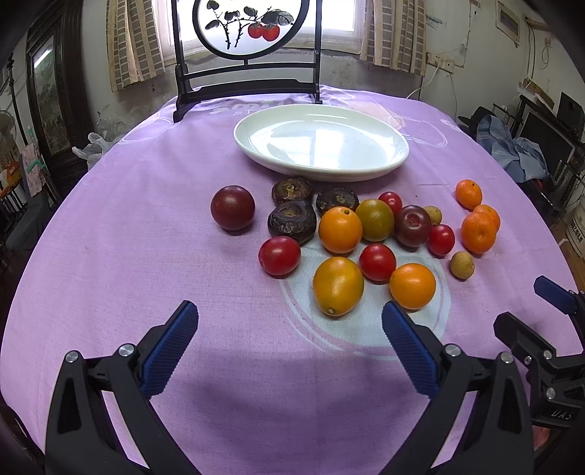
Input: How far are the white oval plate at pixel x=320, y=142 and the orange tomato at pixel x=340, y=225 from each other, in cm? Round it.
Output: 20
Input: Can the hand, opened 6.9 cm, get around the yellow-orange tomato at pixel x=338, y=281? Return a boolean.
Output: true
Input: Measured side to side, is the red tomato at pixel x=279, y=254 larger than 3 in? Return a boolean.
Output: false
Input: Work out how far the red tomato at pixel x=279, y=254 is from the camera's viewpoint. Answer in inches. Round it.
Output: 6
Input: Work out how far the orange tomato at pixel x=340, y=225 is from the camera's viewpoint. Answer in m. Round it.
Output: 0.17
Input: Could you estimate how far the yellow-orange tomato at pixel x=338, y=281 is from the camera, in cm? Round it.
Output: 14
